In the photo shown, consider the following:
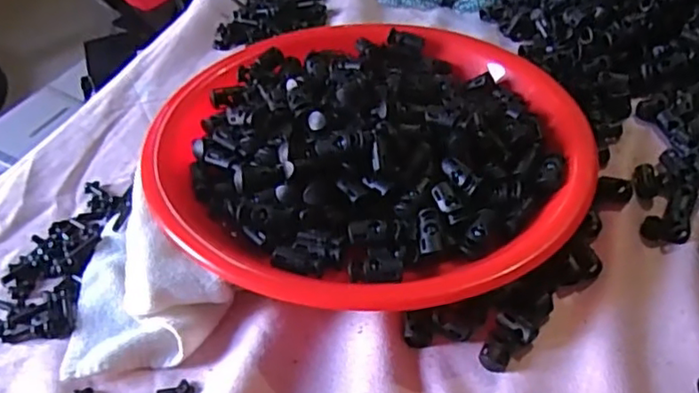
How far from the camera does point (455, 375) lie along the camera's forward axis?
295 millimetres

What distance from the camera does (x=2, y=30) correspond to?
150.6cm

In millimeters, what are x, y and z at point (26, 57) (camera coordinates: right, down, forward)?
(-790, -340, 1563)

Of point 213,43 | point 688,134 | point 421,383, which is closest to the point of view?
point 421,383

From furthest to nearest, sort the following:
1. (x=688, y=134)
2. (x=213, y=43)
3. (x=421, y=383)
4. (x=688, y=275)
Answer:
(x=213, y=43)
(x=688, y=134)
(x=688, y=275)
(x=421, y=383)

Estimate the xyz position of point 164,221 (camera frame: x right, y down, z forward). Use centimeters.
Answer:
(-9.6, 1.3, 32.5)

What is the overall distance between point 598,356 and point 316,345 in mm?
140

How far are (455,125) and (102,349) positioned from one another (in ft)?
0.717

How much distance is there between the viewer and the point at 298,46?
0.444 meters

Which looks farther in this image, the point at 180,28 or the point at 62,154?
the point at 180,28

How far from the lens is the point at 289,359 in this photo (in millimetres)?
301

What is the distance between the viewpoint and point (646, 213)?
35.5cm

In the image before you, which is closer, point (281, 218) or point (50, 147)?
point (281, 218)

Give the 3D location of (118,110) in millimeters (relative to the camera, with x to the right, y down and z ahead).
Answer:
(-160, -60, 440)

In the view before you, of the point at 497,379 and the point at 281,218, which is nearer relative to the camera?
the point at 497,379

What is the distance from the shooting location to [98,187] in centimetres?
39.0

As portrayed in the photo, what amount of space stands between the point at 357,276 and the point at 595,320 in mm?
125

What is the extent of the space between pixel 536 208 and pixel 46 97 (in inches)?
23.19

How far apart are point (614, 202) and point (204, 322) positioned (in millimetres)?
240

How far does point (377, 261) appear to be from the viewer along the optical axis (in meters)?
0.311

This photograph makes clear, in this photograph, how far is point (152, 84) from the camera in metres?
0.457

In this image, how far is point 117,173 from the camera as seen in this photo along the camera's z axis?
40.0cm

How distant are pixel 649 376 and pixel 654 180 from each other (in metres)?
0.126
